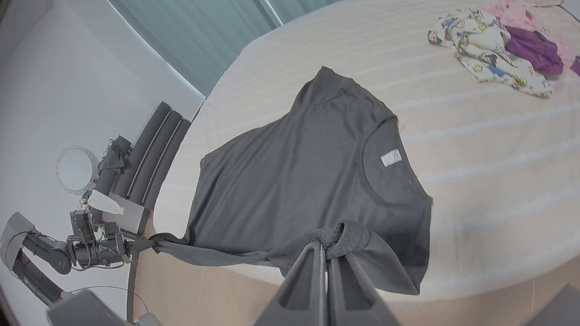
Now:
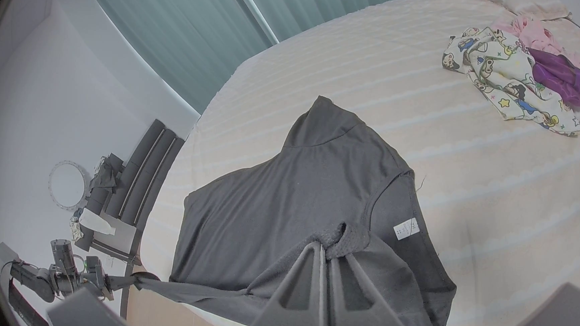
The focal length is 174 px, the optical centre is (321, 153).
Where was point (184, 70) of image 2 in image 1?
[189, 54]
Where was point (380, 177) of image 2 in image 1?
[370, 122]
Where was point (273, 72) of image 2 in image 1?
[279, 51]
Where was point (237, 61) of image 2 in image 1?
[242, 43]
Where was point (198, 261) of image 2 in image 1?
[214, 207]
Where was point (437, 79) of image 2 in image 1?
[422, 51]
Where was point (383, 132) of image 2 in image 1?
[374, 92]
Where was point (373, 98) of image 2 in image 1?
[368, 67]
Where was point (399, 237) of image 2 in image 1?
[385, 163]
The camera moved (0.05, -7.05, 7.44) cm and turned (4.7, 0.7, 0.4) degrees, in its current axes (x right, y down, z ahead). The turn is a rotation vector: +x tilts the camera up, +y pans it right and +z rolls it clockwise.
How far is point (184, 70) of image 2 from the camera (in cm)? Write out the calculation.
Same point in image 1: (189, 54)
Lens distortion: too large to triangulate
Depth by eye ≈ 159.0 cm
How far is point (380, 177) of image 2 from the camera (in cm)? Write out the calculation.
Same point in image 1: (370, 122)
Lens distortion: small
Without the rotation = (370, 122) rotated by (-4.7, -0.7, -0.4) degrees = (367, 136)
Shift in y = 136 - 177 = -41 px
Pixels from centre = 136 - 153 = -17 px
Depth = (focal length × move down - pixels from centre × move ahead) / shift = (174 × (-7.05) - (-17) × 7.44) / (-41) = (-1226.7 - (-126.48)) / (-41) = -1100.22 / (-41) = 26.8 cm
